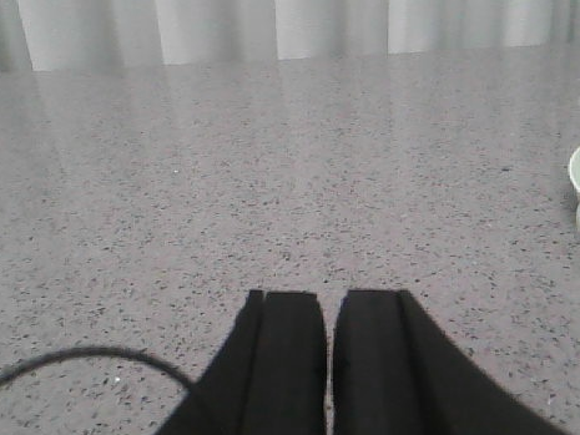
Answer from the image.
| farther from viewpoint the point at (453, 279) vs the point at (317, 10) | The point at (317, 10) |
| the point at (167, 393) camera range | 227 mm |
| the point at (438, 335) range from camera | 95 mm |
| closer to camera (the point at (314, 9) vs the point at (556, 216)) | The point at (556, 216) |
